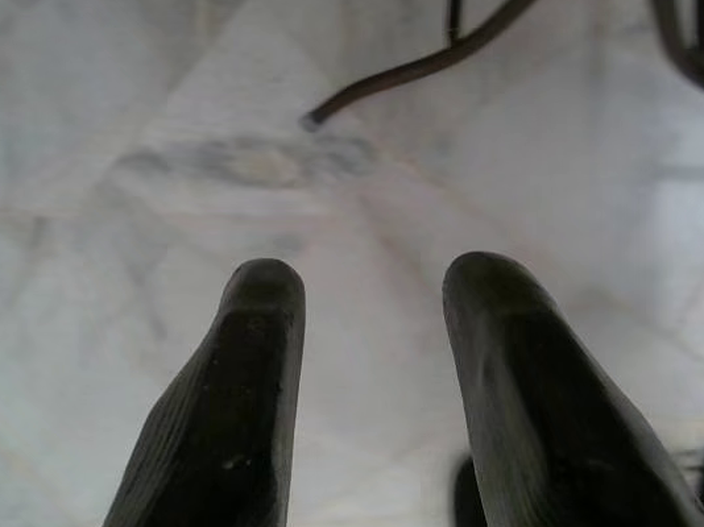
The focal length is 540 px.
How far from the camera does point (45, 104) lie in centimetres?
85.4

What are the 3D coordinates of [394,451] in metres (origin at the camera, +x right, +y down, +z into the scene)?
(0.050, 0.221, 0.649)

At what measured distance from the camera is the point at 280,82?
2.627 feet

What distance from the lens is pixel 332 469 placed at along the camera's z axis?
2.161 feet

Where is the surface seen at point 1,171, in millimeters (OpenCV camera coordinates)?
(-548, -143, 846)

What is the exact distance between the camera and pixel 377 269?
689 millimetres

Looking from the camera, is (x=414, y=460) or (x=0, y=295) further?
(x=0, y=295)

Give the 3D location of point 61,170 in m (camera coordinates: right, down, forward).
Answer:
(-0.445, -0.142, 0.829)

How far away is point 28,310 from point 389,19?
68.1 cm

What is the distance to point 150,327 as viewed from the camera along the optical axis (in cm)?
75.0

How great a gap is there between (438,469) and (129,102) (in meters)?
0.68

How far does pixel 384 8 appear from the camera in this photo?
808 mm

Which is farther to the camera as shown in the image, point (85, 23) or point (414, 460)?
point (85, 23)

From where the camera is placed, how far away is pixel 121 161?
814 mm

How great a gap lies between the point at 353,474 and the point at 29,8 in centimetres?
89.2

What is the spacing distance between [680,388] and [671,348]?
0.141 feet

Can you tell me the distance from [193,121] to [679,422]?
2.403ft

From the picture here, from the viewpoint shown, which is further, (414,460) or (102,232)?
(102,232)

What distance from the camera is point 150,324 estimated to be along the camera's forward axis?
750mm

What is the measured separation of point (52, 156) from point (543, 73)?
0.73 m

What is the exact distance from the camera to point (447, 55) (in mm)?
596
